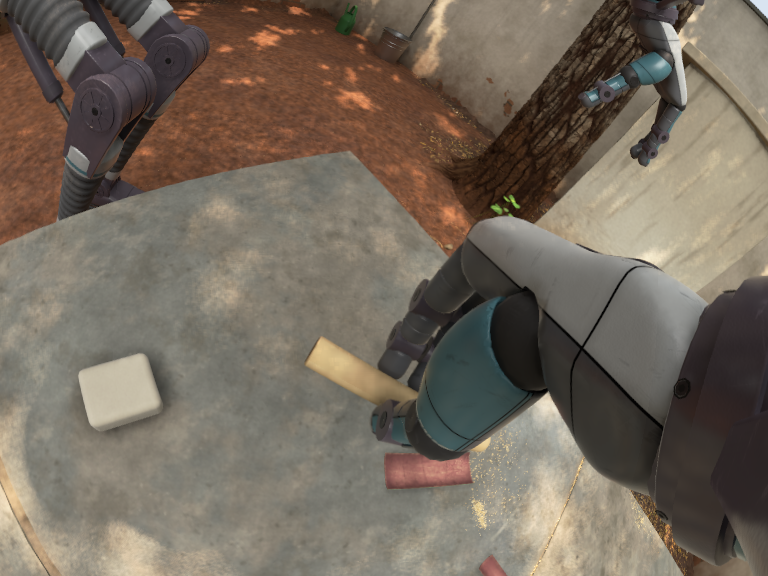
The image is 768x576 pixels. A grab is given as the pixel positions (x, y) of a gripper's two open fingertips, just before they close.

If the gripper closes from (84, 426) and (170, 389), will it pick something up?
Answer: Yes

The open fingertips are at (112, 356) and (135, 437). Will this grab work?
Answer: Yes

